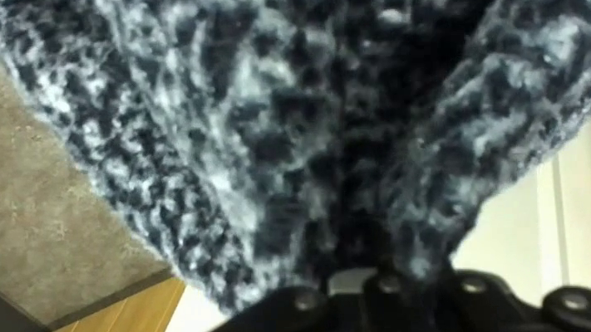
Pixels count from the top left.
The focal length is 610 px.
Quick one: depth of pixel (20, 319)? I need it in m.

2.48 m.

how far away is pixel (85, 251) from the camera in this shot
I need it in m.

2.16 m.

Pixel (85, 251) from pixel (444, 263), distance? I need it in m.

2.19 m.

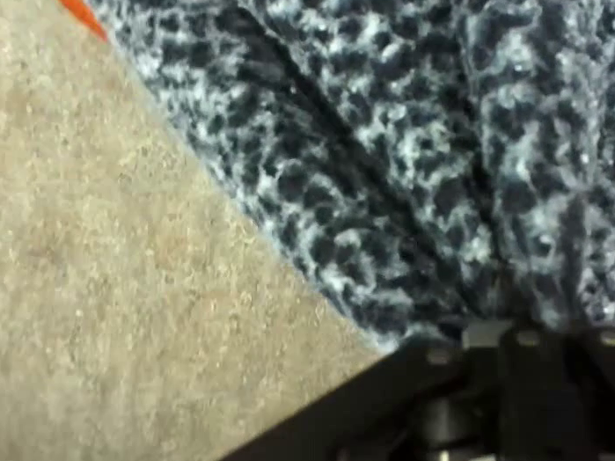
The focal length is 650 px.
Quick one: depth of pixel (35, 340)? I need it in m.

1.62 m.

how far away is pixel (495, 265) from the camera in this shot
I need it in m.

0.16 m.

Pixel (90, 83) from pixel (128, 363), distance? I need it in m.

0.73 m.

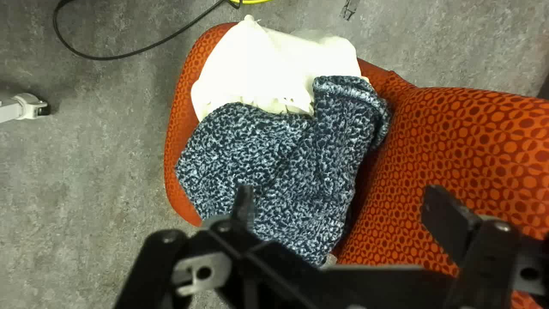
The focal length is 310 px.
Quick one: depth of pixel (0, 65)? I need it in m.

1.13 m.

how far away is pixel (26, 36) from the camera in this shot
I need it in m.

1.10 m.

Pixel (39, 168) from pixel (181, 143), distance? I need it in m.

0.91 m.

